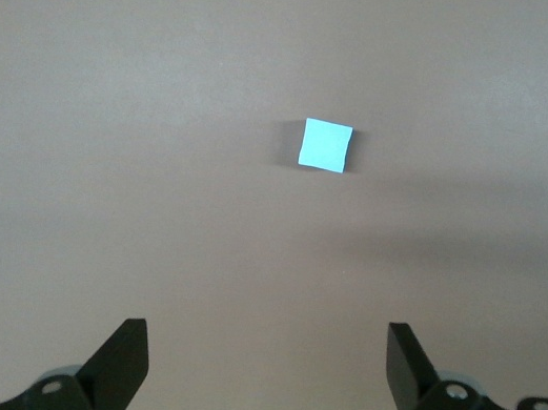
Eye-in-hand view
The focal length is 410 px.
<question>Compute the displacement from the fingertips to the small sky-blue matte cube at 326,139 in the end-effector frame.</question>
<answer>right by 2.0in; up by 3.8in; forward by 14.6in</answer>
